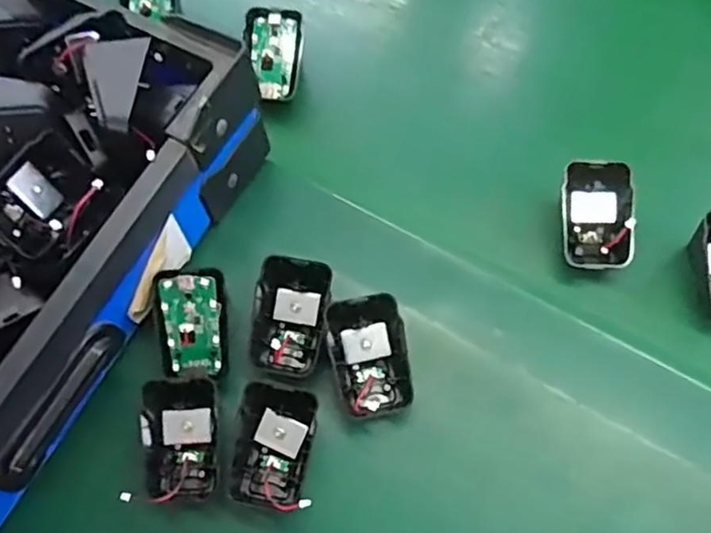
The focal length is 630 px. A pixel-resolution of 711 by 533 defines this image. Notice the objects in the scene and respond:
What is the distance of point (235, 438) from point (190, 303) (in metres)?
0.08

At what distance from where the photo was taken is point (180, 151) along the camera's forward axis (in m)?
0.37

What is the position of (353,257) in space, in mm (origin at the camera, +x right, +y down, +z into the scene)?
(-1, -3, 436)

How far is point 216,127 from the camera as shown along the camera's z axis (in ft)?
1.26

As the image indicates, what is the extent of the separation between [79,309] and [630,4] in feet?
1.98

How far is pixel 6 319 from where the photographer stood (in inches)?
13.15

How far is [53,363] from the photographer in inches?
13.30

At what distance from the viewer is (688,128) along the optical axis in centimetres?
67.4

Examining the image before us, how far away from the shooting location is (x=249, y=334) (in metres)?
0.38

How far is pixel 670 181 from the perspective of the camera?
69.5 centimetres

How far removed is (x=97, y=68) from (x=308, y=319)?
0.619 ft

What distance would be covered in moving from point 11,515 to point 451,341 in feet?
0.93

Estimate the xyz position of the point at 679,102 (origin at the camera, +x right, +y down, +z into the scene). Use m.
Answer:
(0.337, -0.165, 0.666)

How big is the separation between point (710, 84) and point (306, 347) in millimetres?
522

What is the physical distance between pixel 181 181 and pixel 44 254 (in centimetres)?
8.5

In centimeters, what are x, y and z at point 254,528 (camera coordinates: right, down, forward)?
(-5.8, 15.4, 35.1)

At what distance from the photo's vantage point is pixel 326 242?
1.444 ft

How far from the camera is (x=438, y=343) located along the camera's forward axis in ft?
1.28
